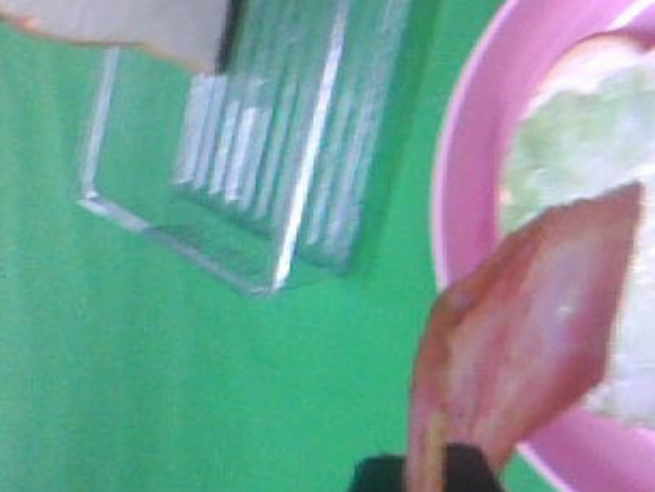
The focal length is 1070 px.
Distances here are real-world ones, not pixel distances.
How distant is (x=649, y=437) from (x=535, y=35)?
5.58 inches

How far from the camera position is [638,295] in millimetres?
332

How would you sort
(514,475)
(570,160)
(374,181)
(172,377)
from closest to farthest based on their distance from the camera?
(570,160) < (514,475) < (374,181) < (172,377)

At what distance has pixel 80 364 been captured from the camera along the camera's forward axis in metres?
0.582

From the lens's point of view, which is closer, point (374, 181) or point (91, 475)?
point (374, 181)

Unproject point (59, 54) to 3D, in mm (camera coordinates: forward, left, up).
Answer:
(589, 143, 102)

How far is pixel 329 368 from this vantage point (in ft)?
1.512

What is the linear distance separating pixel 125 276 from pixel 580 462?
28.1cm

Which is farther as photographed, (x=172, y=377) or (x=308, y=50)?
(x=172, y=377)

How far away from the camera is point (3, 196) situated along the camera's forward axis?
629 millimetres

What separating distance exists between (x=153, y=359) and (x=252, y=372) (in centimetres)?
7.0

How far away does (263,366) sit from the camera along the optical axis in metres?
0.488

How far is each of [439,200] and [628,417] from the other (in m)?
0.099

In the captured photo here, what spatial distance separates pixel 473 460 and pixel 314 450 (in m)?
0.361

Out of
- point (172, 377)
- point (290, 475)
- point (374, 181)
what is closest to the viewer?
point (374, 181)

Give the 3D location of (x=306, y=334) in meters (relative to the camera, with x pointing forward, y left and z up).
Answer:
(0.470, 0.009, -0.039)

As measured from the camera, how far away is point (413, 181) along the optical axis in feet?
1.406

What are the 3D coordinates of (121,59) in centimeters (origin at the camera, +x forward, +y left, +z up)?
(49.8, 9.3, 8.5)

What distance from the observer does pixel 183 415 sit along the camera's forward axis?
1.727 ft

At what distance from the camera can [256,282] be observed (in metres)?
0.423

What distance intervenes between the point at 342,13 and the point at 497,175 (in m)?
0.115

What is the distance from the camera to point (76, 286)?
1.915 ft

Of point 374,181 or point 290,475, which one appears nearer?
point 374,181
